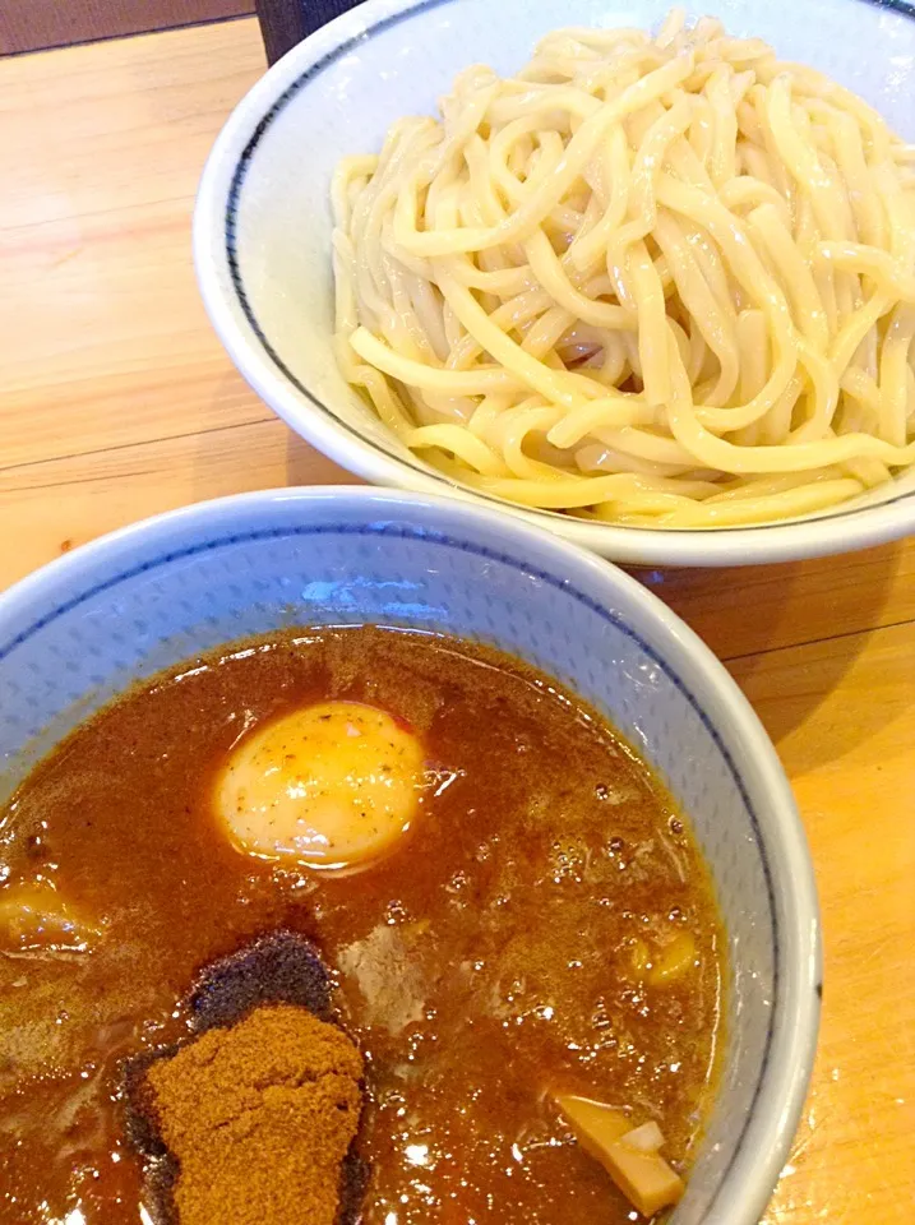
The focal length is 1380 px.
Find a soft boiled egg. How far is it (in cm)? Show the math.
Position in the image: (323, 786)
Opposite edges: (218, 809), (423, 763)
Apparent size = sqrt((423 - 218)^2 + (809 - 763)^2) = 210 px
Real size ≈ 4.6 cm
Depth = focal length * real size / apparent size = 1380 * 4.6 / 210 = 30.2 cm
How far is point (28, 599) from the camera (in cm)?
28.2
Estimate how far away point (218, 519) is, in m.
0.29
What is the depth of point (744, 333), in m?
0.36
